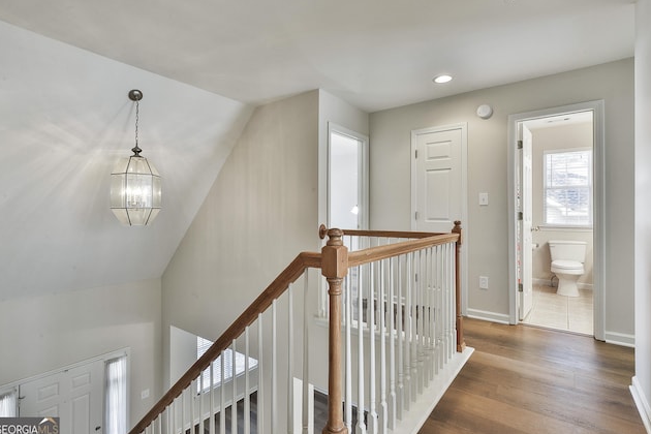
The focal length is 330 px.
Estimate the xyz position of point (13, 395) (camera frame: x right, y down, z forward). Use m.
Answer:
(-3.58, 2.05, 3.75)

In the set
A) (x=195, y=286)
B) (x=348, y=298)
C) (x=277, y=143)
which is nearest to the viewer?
(x=348, y=298)

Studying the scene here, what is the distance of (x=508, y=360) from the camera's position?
2.47 metres

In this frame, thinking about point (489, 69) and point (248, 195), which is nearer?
point (489, 69)

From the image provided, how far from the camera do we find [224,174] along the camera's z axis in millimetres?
4119

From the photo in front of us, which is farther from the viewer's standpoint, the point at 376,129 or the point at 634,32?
the point at 376,129

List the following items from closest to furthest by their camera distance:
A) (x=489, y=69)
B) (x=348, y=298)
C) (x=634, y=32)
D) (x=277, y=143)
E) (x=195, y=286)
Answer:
(x=348, y=298)
(x=634, y=32)
(x=489, y=69)
(x=277, y=143)
(x=195, y=286)

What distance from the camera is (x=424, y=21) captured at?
2.11m

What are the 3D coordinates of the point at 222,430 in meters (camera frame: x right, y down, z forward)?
(-0.50, 1.04, 1.59)

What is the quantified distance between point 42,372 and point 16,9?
4.06 m

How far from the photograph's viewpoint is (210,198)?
434cm

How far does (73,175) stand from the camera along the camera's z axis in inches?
120

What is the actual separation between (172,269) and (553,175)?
19.3ft

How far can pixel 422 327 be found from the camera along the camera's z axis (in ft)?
6.60

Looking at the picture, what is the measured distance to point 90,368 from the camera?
4334 mm

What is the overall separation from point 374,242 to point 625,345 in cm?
222

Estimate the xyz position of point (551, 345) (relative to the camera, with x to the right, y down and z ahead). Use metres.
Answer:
(1.88, 1.07, 2.73)

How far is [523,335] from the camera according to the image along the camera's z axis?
2.95 meters

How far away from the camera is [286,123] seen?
11.3ft

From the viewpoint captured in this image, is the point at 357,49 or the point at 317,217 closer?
the point at 357,49

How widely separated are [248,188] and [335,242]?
2830mm

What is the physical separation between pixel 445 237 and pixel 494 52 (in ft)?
4.92

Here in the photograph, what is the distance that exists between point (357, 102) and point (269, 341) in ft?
9.32
